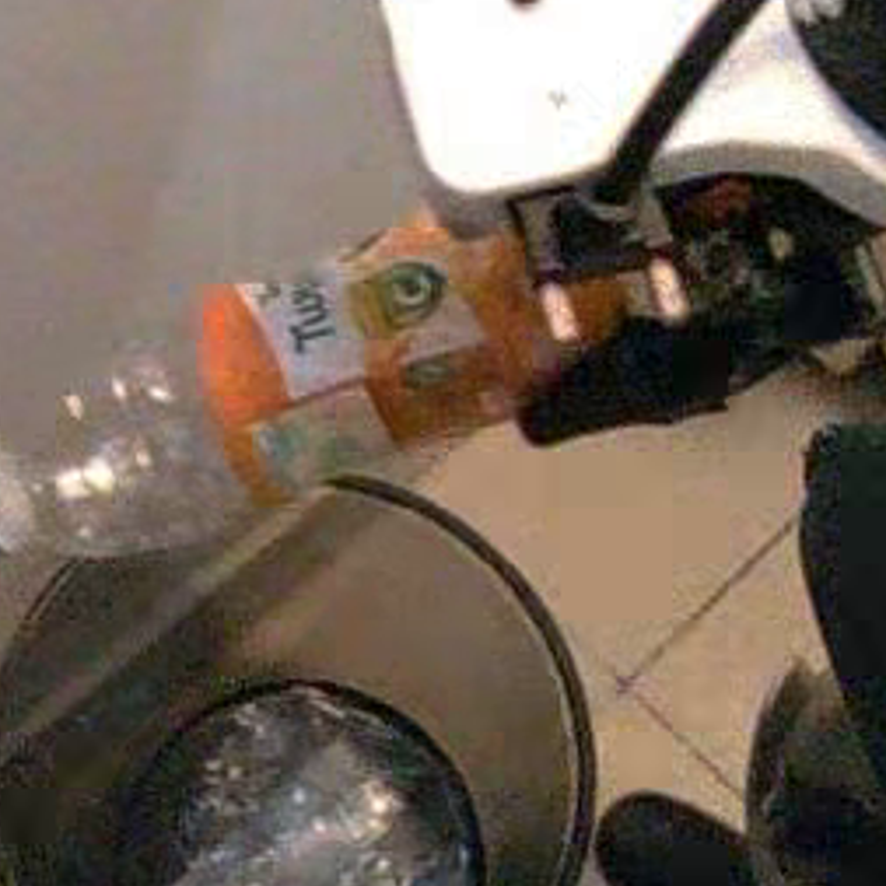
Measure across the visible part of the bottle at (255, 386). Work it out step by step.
True size ≈ 4.6 cm
Edges: (216, 289), (297, 491)
Size in the image = √((297 - 216)² + (491 - 289)²) = 218 px
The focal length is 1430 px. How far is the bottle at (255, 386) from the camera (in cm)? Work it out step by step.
Distance = focal length · true size / size in the image = 1430 · 4.6 / 218 = 30.2 cm
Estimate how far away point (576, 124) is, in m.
0.199
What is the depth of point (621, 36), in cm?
20.2
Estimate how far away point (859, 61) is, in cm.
20.5
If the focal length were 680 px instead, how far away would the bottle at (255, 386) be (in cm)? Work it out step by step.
Distance = focal length · true size / size in the image = 680 · 4.6 / 218 = 14.3 cm
